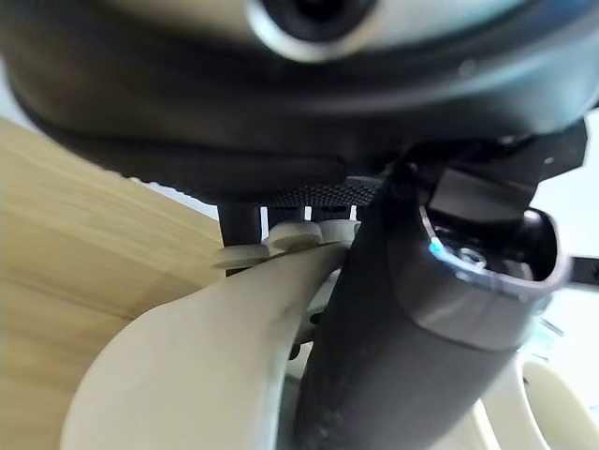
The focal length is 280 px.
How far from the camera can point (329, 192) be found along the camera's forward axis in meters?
0.08

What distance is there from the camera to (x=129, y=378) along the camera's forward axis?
7.1cm

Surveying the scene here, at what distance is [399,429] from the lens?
6.8 centimetres

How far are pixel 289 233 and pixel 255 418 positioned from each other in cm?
5.9

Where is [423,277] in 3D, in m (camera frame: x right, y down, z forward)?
(0.020, 0.007, 0.052)

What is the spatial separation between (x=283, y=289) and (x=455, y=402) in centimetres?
5.0

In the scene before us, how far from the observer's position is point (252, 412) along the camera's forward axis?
0.06 m

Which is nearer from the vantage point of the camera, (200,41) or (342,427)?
(200,41)

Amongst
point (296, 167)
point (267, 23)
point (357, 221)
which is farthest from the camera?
point (357, 221)

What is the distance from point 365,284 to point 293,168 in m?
0.03

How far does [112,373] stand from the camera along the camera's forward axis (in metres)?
0.07

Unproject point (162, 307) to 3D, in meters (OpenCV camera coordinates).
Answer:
(-0.045, 0.020, 0.083)

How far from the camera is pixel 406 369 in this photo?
0.06 meters

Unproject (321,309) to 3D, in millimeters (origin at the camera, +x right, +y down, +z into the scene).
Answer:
(2, 22, 86)

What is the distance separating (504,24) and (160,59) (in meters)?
0.05

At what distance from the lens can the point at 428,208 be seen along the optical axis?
0.190 ft

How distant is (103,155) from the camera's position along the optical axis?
55 mm

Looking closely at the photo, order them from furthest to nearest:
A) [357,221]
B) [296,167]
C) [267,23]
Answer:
[357,221], [296,167], [267,23]

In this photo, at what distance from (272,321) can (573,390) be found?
0.21 metres

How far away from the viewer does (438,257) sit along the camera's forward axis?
0.163ft

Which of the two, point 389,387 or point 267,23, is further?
point 389,387

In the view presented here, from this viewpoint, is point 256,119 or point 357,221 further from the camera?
point 357,221

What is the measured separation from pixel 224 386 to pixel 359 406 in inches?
1.27
